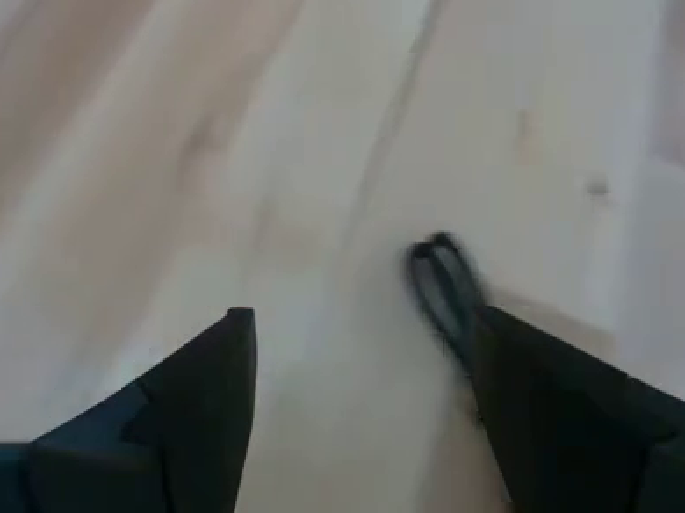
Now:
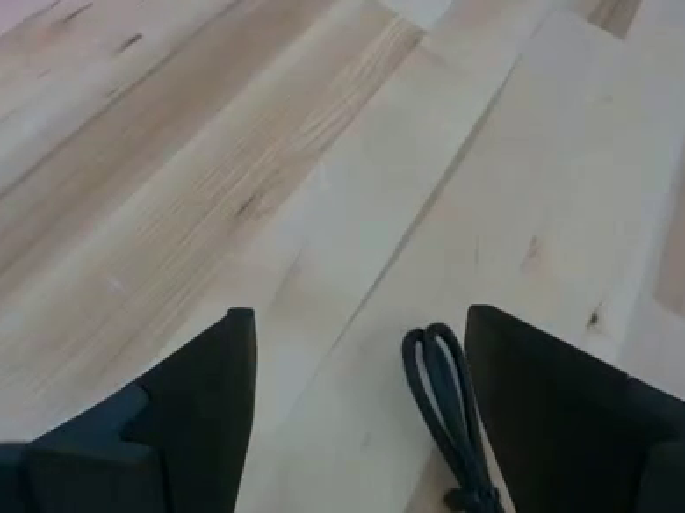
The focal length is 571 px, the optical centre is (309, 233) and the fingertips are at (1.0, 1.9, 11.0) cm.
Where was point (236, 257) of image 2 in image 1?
[200, 203]
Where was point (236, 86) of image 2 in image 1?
out of view
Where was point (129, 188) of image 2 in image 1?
[55, 144]
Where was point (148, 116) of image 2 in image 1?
[54, 50]
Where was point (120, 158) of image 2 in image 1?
[35, 109]
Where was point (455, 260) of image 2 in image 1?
[444, 155]
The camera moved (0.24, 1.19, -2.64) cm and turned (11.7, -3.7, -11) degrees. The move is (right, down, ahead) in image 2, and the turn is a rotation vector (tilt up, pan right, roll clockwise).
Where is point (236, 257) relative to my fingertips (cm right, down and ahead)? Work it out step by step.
In image 1: (200, 203)
Lens distortion: small
Without the rotation = (200, 203) rotated by (-11.7, 3.7, 11) degrees = (234, 303)
Shift in y = 303 - 257 = 46 px
Pixels from centre = 303 - 233 = 70 px
Depth = (focal length * move down - pixels from centre * move ahead) / shift = (571 * 1.19 - 70 * (-2.64)) / 46 = (679.49 - (-184.8)) / 46 = 864.29 / 46 = 18.8 cm
Right of the camera = (x - centre x) * depth / focal length = (236 - 309) * 18.8 / 571 = -2.4 cm
Down from the camera = (y - centre y) * depth / focal length = (257 - 233) * 18.8 / 571 = 0.8 cm
From the fingertips = (right, down, depth) - fingertips = (-2.4, 0.8, 18.8) - (1.0, 1.9, 11.0) = (-3.4, -1.1, 7.8) cm
Would closing now pinch that exact spot? no
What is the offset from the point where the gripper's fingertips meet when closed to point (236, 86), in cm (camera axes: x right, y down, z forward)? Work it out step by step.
In image 1: out of view, so can't triangulate
Estimated depth ~ 23.4 cm
Right of the camera = (x - centre x) * depth / focal length = (236 - 309) * 23.4 / 571 = -3.0 cm
Down from the camera = (y - centre y) * depth / focal length = (86 - 233) * 23.4 / 571 = -6.0 cm
From the fingertips = (right, down, depth) - fingertips = (-3.0, -6.0, 23.4) - (1.0, 1.9, 11.0) = (-4.0, -7.9, 12.4) cm
Would closing now pinch that exact spot? no
